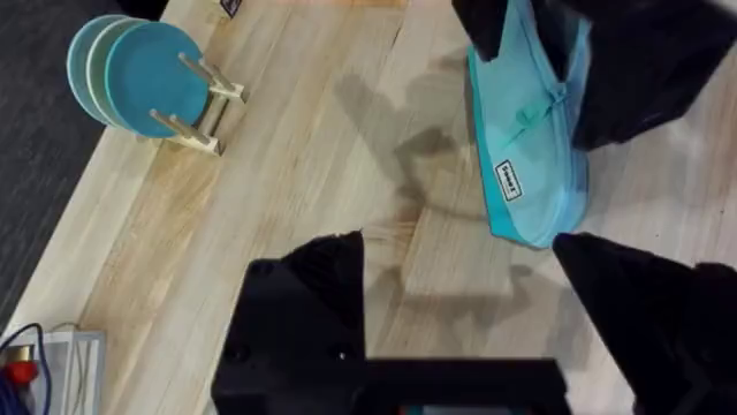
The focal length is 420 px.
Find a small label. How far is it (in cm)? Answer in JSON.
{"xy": [510, 186], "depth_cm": 35.0}
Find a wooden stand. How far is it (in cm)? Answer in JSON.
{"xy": [192, 137], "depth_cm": 44.9}
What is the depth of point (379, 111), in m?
0.44
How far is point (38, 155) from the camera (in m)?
1.26
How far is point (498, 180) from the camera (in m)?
0.36
